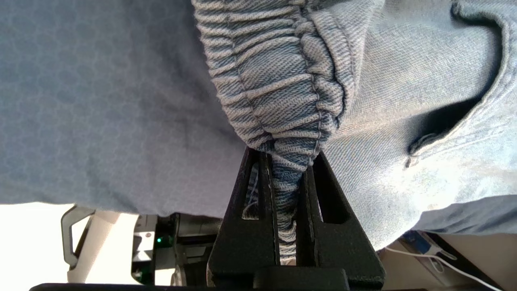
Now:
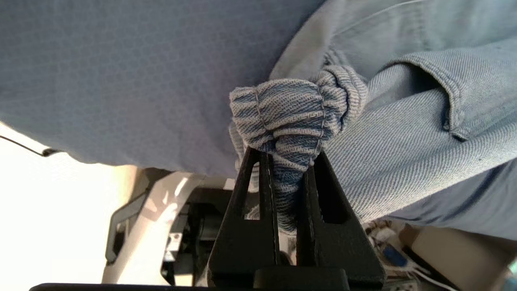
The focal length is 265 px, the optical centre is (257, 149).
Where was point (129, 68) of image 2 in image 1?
out of view
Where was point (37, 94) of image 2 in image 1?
out of view
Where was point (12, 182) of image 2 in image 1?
out of view
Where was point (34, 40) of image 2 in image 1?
out of view
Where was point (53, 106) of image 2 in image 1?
out of view
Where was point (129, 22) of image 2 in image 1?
out of view
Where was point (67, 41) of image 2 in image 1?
out of view
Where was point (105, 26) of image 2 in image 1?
out of view
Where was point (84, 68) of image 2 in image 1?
out of view
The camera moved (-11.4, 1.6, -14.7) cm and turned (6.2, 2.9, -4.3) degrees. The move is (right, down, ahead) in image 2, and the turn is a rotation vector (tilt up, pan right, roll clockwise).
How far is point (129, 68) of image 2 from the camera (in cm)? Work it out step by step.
In image 1: out of view, so can't triangulate
Depth ~ 20.0 cm
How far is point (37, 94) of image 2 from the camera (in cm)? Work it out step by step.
In image 1: out of view, so can't triangulate
Depth ~ 19.9 cm
